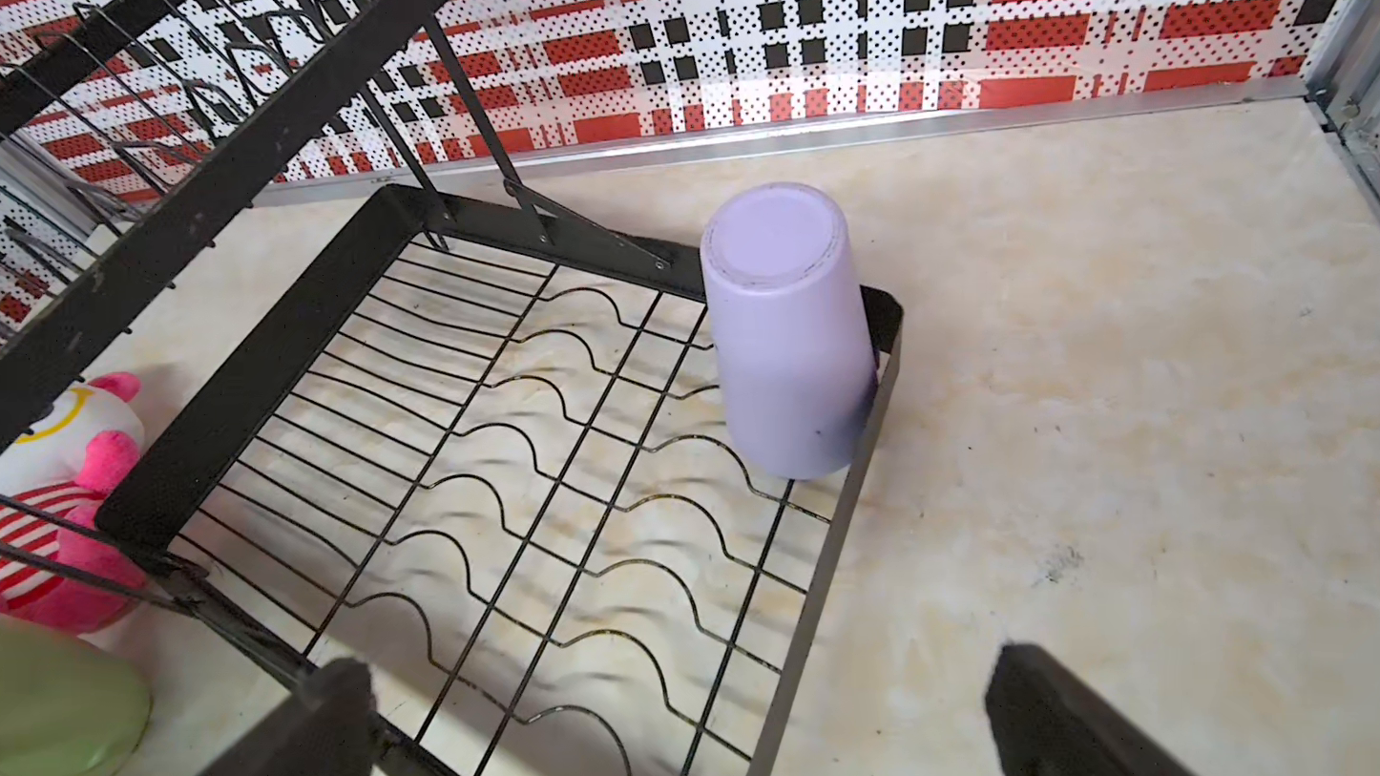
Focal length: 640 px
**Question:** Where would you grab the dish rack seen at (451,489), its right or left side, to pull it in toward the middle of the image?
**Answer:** right

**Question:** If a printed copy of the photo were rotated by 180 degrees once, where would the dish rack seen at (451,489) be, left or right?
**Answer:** right

